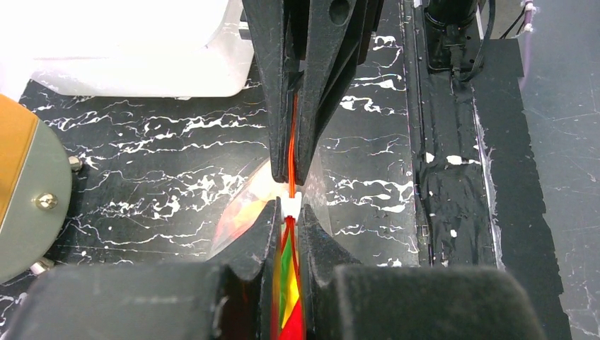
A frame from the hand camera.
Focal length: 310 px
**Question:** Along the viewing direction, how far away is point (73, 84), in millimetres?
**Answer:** 479 millimetres

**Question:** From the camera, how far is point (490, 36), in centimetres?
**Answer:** 41.6 centimetres

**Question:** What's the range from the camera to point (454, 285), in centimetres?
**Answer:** 3.3 centimetres

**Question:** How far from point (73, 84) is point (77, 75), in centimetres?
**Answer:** 5.4 centimetres

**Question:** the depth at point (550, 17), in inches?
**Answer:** 16.2 inches

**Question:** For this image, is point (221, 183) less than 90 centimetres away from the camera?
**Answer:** yes

